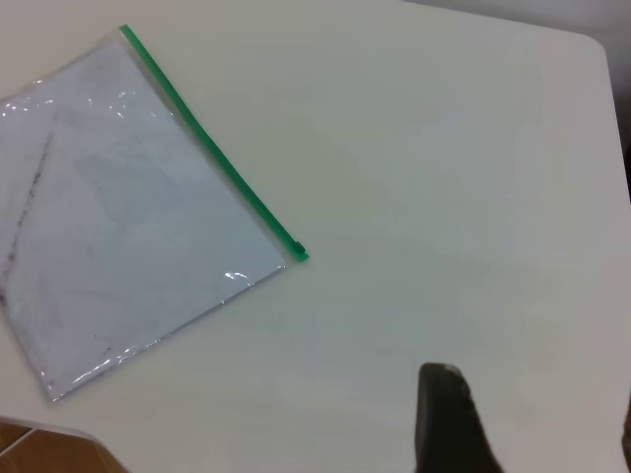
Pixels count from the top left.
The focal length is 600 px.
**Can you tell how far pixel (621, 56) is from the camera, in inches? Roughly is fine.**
It's roughly 30 in from the lens.

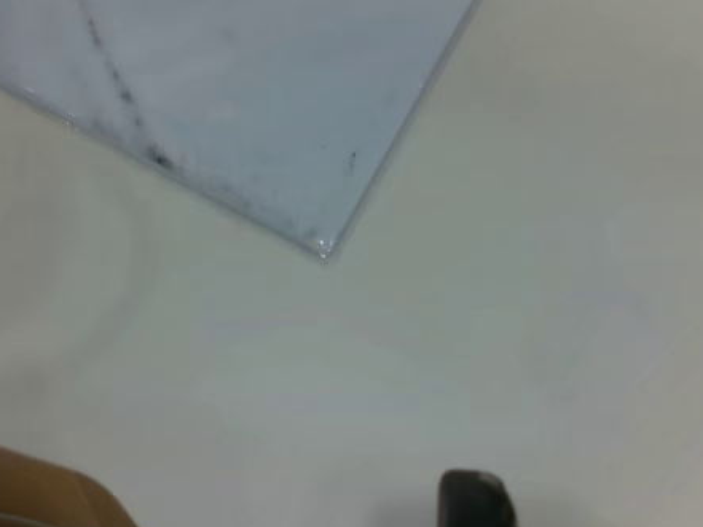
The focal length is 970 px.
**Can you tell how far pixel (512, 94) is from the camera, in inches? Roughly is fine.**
It's roughly 20 in from the lens.

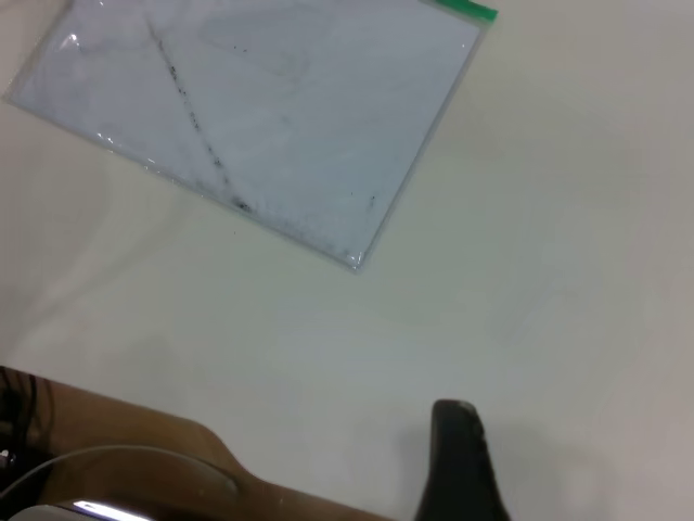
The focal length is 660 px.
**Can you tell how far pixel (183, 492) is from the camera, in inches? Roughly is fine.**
It's roughly 52 in from the lens.

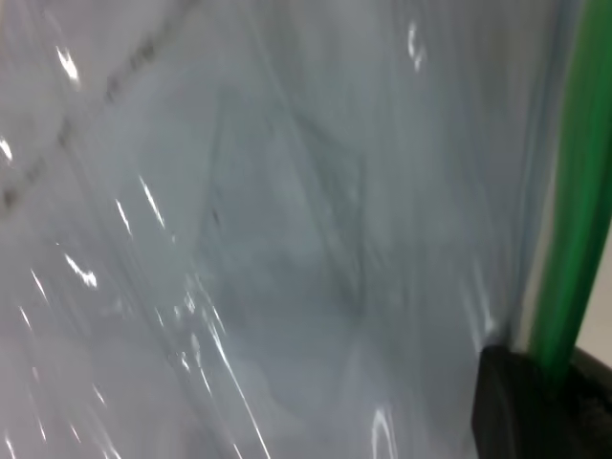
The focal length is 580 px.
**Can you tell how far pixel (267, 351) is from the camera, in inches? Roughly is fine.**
It's roughly 10 in from the lens.

